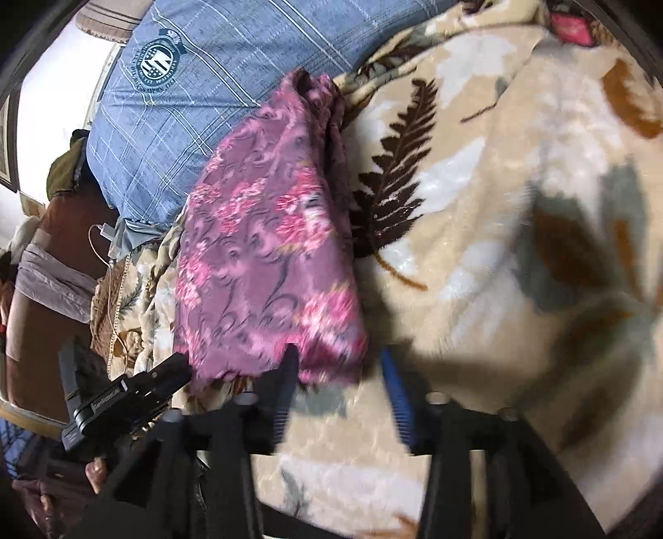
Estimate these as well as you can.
Prompt: How far does the camera sit from the blue checked pillow at pixel (x=216, y=83)? Round it. Reply in plain English.
Response: It's about 29 cm away.

Prompt: Need depth of the blanket at pixel (x=517, y=207) from the camera. Round it. Reply in plain English.
Response: That's 9 cm.

Prompt: The blue checked pillow at pixel (x=216, y=83) to the blanket at pixel (x=517, y=207), how far? Round it. Reply in plain English.
Response: The distance is about 46 cm.

